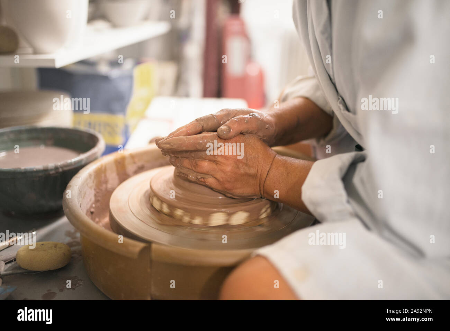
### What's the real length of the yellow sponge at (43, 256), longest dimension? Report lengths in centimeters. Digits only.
8.7

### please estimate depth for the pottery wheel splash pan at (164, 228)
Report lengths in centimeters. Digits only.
82.0

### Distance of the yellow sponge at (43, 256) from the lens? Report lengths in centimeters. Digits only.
80.0

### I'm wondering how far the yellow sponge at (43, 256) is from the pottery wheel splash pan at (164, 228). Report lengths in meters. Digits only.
0.190

